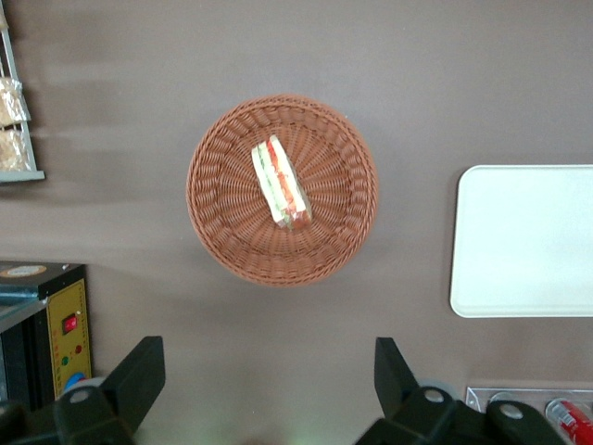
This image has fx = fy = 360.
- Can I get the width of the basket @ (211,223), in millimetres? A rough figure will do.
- 291 millimetres
